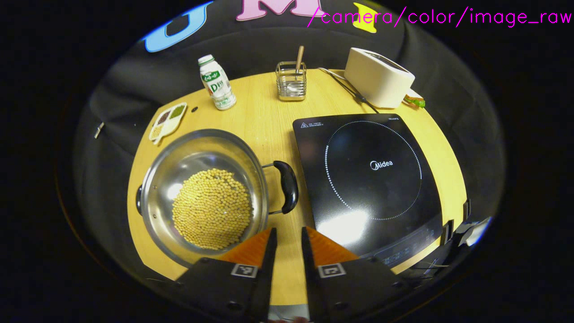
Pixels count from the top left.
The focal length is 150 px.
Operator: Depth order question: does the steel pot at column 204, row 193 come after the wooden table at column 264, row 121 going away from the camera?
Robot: No.
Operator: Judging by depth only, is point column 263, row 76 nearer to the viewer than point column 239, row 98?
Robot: No.
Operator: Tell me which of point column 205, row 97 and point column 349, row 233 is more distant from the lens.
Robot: Point column 205, row 97.
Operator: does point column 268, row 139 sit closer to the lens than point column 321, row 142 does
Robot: No.
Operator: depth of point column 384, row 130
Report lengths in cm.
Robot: Approximately 23.4 cm.
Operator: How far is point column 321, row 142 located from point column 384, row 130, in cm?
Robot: Approximately 14.4 cm.
